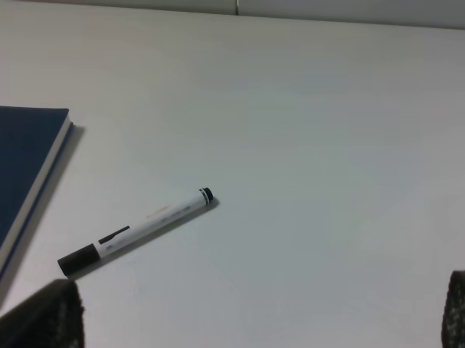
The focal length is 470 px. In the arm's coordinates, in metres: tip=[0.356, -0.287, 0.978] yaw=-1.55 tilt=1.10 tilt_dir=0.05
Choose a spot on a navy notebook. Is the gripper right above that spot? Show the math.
Navy notebook: pixel (31, 133)
Going straight down, the gripper lands: below the picture
Error right in the picture ≈ -0.231 m
Error up in the picture ≈ 0.300 m
Picture right, in the arm's axes = (cos(yaw), sin(yaw)) = (cos(-1.55), sin(-1.55)) = (0.021, -1.000)
Picture up, in the arm's axes = (-sin(yaw), cos(yaw)) = (1.000, 0.021)
Move = error right × picture right + error up × picture up = -0.231 × (0.021, -1.000) + 0.300 × (1.000, 0.021) = (0.295, 0.237) m
New position = tip + move = (0.356, -0.287) + (0.295, 0.237) = (0.651, -0.050) m
Distance to move = √(0.295² + 0.237²) = 0.378 m
Lined up (within 0.02 m)? 0.378 ≥ 0.02, so no
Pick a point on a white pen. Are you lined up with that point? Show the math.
White pen: pixel (88, 254)
Going straight down, the gripper lands: below the picture
Error right in the picture ≈ -0.151 m
Error up in the picture ≈ 0.165 m
Picture right, in the arm's axes = (cos(yaw), sin(yaw)) = (cos(-1.55), sin(-1.55)) = (0.021, -1.000)
Picture up, in the arm's axes = (-sin(yaw), cos(yaw)) = (1.000, 0.021)
Move = error right × picture right + error up × picture up = -0.151 × (0.021, -1.000) + 0.165 × (1.000, 0.021) = (0.162, 0.154) m
New position = tip + move = (0.356, -0.287) + (0.162, 0.154) = (0.518, -0.133) m
Distance to move = √(0.162² + 0.154²) = 0.224 m
Lined up (within 0.02 m)? 0.224 ≥ 0.02, so no
